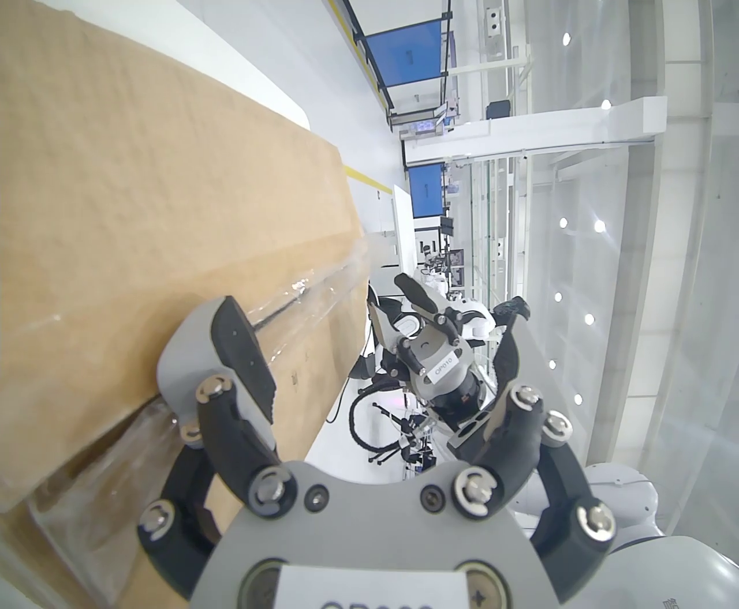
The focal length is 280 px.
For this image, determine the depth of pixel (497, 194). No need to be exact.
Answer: 663 cm
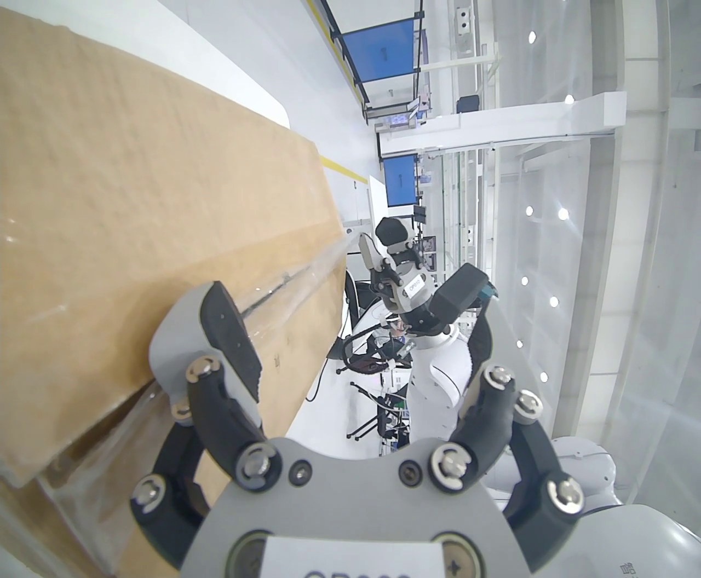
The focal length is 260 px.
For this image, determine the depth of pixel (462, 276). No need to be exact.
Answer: 28 cm
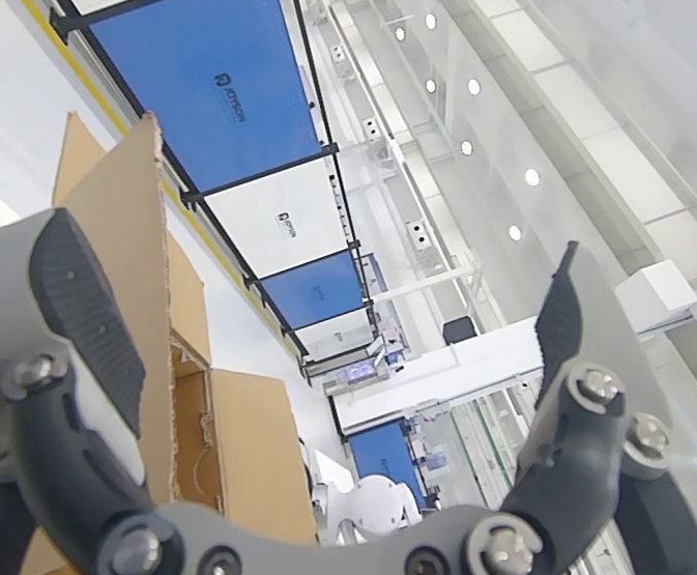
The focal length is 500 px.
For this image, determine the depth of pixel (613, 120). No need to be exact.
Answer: 751 cm
